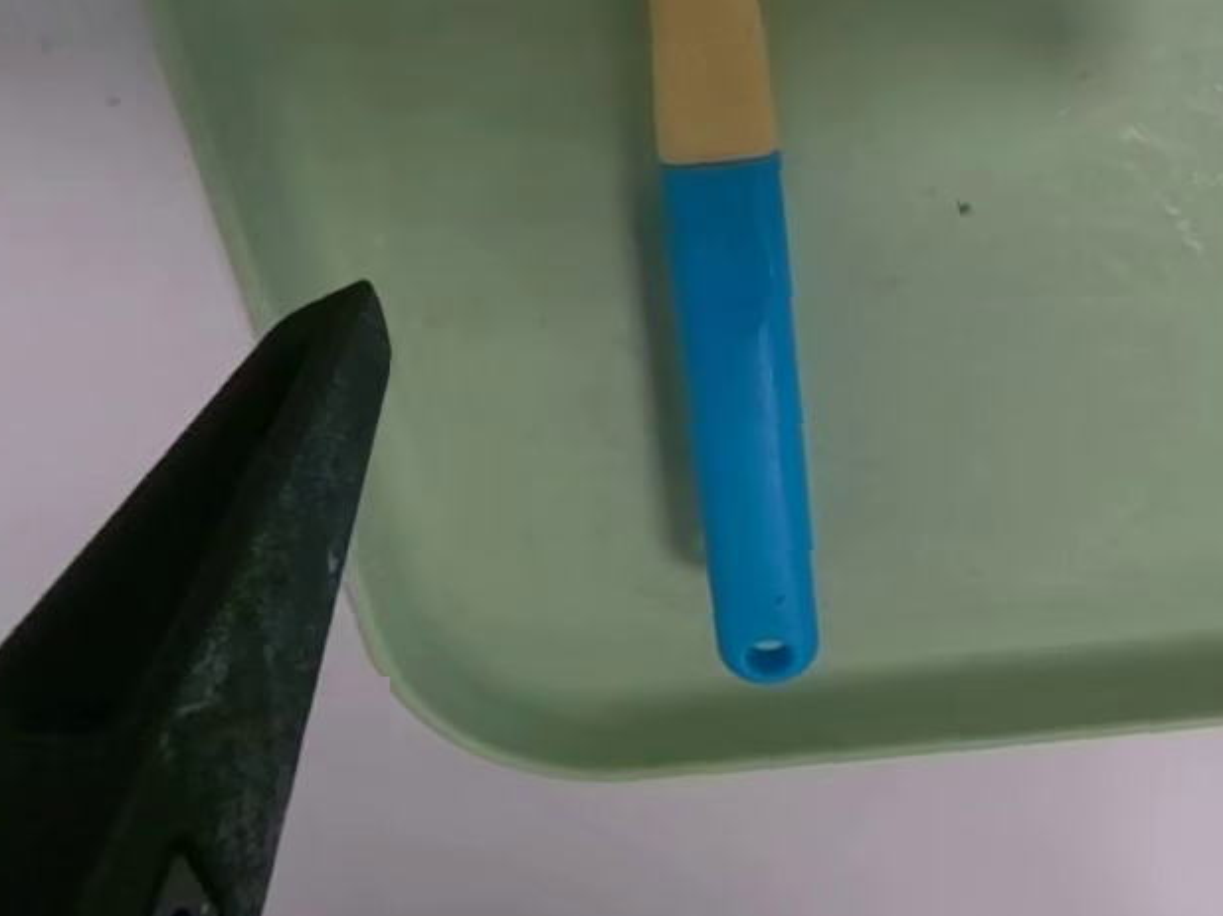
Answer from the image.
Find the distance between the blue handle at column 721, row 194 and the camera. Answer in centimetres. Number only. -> 15
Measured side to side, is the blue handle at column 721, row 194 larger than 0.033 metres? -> no
